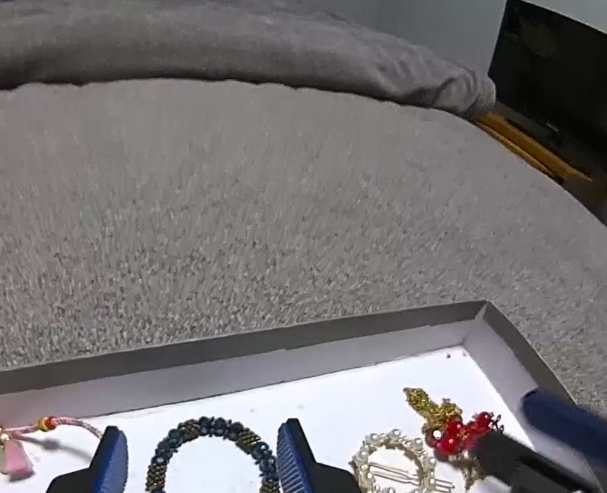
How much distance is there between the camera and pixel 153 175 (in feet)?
1.151

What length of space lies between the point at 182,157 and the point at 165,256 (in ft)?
0.520

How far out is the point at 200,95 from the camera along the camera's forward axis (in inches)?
22.49

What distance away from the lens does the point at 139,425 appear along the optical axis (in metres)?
0.161

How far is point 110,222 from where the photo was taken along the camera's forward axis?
0.925ft

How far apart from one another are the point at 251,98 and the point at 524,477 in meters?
0.577

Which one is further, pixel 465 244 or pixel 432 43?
pixel 432 43

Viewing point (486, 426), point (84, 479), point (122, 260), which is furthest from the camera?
point (122, 260)

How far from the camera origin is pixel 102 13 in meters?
0.585

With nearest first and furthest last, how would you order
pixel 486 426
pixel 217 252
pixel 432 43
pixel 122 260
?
1. pixel 486 426
2. pixel 122 260
3. pixel 217 252
4. pixel 432 43

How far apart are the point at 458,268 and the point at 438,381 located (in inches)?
5.51

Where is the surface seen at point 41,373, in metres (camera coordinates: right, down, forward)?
(-0.098, 0.046, 0.137)

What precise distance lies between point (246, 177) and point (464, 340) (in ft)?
0.747

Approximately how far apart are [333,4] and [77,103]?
83.84 inches

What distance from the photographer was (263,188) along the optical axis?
370mm

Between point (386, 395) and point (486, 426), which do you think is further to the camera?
point (386, 395)

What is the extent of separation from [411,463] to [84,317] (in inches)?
7.12

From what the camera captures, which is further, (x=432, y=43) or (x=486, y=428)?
(x=432, y=43)

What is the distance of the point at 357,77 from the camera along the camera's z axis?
2.501 ft

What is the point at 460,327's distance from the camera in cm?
24.3

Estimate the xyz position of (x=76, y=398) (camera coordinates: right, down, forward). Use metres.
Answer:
(-0.090, 0.060, 0.149)

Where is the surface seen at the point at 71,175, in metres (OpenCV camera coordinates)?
(-0.191, -0.068, 0.328)

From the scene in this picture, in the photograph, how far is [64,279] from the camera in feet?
0.738
